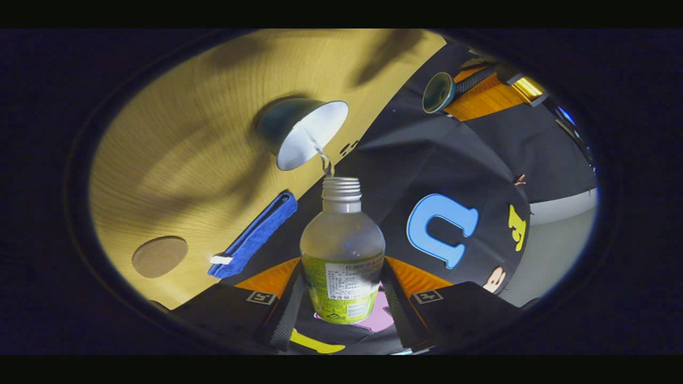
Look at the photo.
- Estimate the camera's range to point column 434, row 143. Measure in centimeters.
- 55.3 centimeters
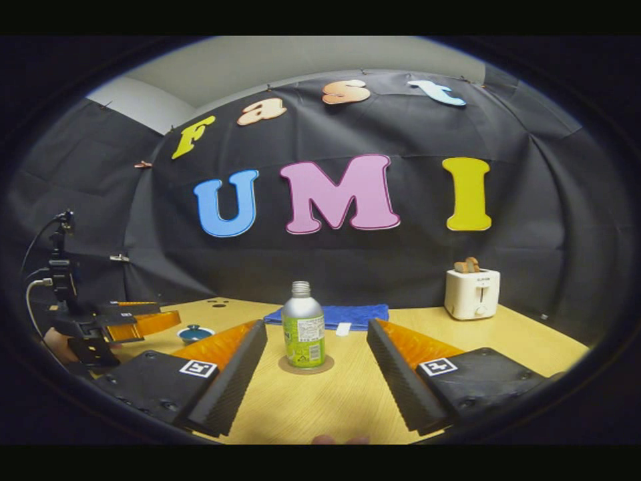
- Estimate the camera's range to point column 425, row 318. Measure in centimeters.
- 48.9 centimeters
